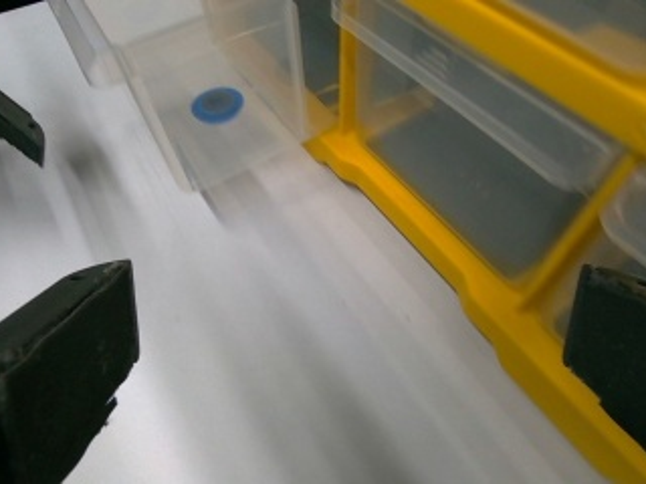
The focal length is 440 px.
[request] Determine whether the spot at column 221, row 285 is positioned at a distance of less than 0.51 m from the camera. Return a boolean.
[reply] true
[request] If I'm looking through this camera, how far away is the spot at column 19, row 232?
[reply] approximately 0.233 m
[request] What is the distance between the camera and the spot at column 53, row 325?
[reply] approximately 0.062 m
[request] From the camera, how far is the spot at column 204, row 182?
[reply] approximately 0.215 m
